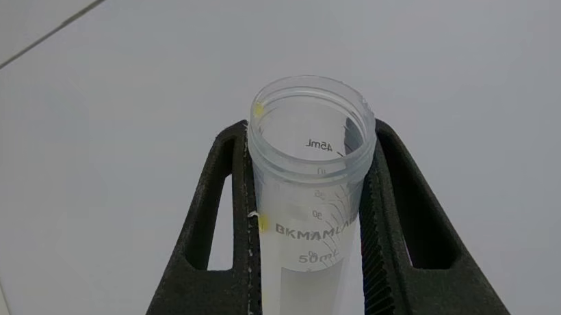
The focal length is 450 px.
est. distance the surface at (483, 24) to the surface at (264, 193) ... 24.5 cm
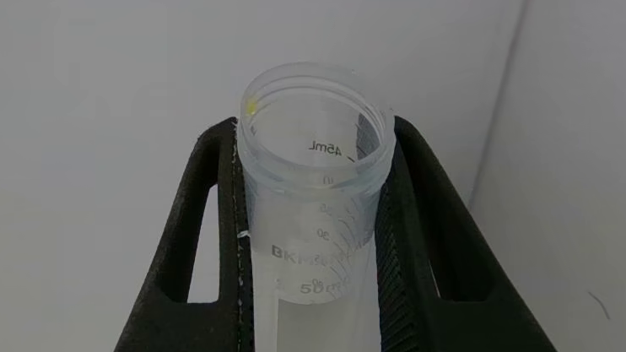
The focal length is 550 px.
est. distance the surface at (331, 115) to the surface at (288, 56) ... 16.2 cm
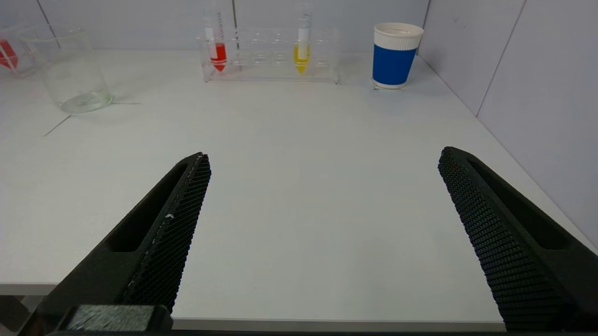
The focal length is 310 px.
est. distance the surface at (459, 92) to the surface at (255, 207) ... 40.1 cm
